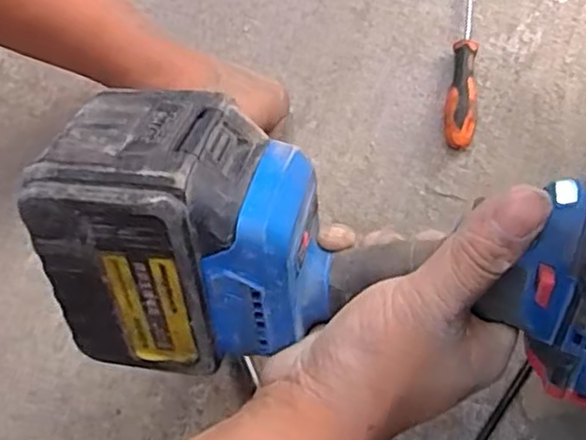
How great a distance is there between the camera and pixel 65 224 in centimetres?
27.0

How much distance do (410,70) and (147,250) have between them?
314 mm

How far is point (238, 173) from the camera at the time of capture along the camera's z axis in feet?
0.917

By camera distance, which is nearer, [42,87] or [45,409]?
[45,409]

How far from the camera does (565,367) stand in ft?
0.913

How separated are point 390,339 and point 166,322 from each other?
0.340ft

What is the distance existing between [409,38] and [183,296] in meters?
0.331

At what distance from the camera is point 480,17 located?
1.712ft

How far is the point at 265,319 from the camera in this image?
288mm

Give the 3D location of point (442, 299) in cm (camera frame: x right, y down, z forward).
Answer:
(5.8, 3.0, 25.3)

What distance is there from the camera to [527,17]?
1.691ft

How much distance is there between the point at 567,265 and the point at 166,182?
0.160m

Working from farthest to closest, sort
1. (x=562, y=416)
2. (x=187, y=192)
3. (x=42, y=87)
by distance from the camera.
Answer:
1. (x=42, y=87)
2. (x=562, y=416)
3. (x=187, y=192)

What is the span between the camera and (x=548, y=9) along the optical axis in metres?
0.517

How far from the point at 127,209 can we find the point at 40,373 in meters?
0.253

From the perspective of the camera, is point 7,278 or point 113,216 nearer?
point 113,216

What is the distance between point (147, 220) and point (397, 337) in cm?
10.6

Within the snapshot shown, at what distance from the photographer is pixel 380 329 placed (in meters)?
0.256

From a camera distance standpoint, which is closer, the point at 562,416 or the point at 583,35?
the point at 562,416

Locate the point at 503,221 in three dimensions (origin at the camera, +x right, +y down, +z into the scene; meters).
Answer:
(0.079, 0.000, 0.244)

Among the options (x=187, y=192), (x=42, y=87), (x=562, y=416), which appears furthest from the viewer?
(x=42, y=87)

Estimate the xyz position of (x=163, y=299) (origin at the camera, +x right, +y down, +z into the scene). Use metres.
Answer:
(-0.055, 0.034, 0.290)

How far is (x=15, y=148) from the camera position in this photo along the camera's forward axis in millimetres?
519
